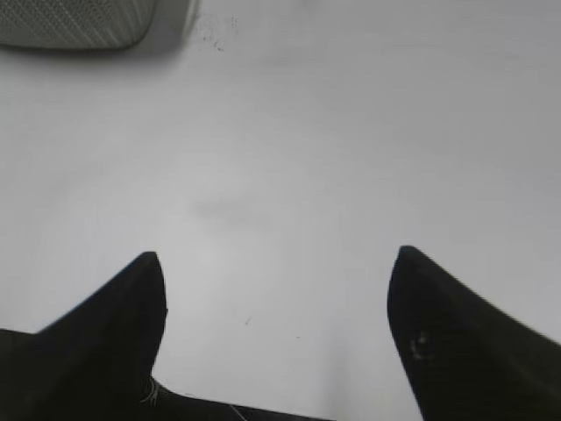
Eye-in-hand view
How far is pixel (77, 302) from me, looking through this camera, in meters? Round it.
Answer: 0.34 meters
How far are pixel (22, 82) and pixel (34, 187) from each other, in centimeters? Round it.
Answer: 11 centimeters
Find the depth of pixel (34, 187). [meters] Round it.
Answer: 0.37 meters
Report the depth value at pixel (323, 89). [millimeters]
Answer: 388 millimeters
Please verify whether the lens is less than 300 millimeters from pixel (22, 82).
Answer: no
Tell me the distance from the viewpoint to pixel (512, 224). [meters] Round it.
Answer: 0.34 meters
